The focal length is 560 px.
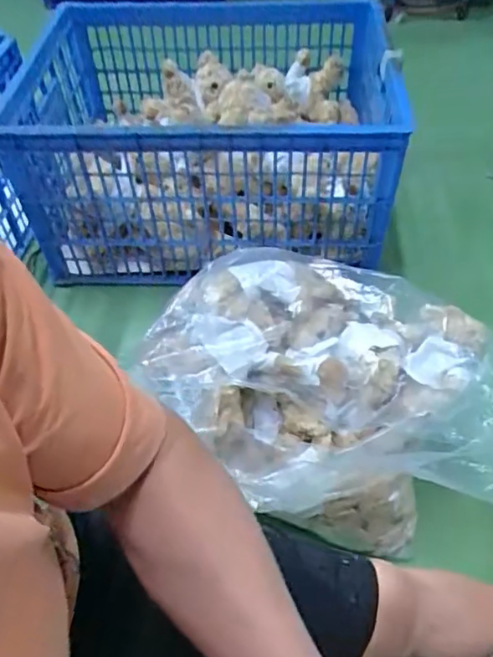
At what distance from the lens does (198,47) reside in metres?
1.359

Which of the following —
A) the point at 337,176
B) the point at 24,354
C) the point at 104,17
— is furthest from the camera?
the point at 104,17

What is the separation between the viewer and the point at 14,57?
133.3cm

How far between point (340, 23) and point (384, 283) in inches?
28.03

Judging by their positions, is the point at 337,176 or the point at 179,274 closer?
the point at 337,176

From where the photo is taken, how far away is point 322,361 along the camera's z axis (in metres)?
0.885

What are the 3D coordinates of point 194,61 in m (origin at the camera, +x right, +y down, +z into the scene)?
(-0.129, -0.665, 1.378)

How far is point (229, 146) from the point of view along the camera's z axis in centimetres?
106.4

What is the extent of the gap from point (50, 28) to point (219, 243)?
685mm

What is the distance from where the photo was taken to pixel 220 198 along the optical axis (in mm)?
1210

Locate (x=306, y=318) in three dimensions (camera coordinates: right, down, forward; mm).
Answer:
(102, -17, 940)

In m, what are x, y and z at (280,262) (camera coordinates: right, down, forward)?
(0.062, -0.120, 1.001)

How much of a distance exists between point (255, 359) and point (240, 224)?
17.45 inches

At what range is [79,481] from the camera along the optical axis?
1.142 ft

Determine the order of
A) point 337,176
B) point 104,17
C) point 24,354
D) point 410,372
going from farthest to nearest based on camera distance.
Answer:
point 104,17 > point 337,176 > point 410,372 > point 24,354

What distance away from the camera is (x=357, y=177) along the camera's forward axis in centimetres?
112.8

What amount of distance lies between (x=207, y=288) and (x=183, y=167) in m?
0.368

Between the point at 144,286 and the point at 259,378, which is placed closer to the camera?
the point at 259,378

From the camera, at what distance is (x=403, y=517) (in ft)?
3.031

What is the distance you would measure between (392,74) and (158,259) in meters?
0.690

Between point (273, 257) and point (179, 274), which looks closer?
point (273, 257)

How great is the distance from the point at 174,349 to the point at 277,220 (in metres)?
0.528

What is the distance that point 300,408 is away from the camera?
35.43 inches
